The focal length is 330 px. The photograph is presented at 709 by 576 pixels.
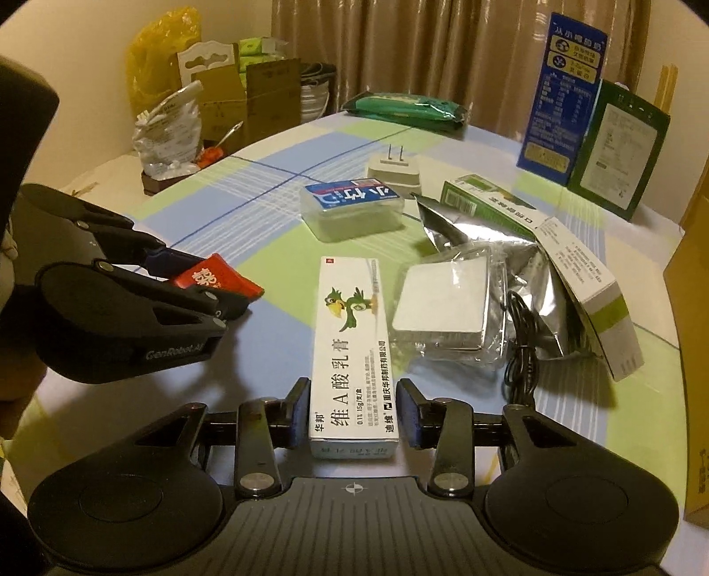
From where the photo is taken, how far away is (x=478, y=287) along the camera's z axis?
18.1cm

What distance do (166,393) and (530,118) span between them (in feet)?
1.817

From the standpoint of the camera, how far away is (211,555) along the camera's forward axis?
36 millimetres

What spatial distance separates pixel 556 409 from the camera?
0.563 ft

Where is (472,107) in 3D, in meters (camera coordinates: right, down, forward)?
(0.511, -0.856, 1.173)

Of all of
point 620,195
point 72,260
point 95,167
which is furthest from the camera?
point 95,167

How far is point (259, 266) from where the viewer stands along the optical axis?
0.243 m

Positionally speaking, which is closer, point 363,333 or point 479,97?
point 363,333

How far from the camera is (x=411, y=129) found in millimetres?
524

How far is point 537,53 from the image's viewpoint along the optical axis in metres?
0.889

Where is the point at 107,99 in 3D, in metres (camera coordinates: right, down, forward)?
(-1.117, -0.938, 0.963)

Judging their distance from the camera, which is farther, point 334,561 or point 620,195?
point 620,195

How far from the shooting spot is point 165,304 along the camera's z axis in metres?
0.115

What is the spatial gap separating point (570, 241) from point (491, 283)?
2.82 inches

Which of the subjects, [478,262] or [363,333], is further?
[478,262]

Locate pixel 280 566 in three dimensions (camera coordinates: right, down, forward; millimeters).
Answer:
(-11, 38, 36)

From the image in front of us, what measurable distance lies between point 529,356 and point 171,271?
0.718 ft

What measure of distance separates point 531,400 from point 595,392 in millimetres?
75

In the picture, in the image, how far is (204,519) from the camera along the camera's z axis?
0.043m

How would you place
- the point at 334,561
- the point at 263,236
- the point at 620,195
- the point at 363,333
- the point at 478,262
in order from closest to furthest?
the point at 334,561, the point at 363,333, the point at 478,262, the point at 263,236, the point at 620,195

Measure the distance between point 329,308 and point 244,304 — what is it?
0.220 feet

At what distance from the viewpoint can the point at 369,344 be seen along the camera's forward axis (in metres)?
0.147

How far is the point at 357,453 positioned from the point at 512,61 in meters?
1.548
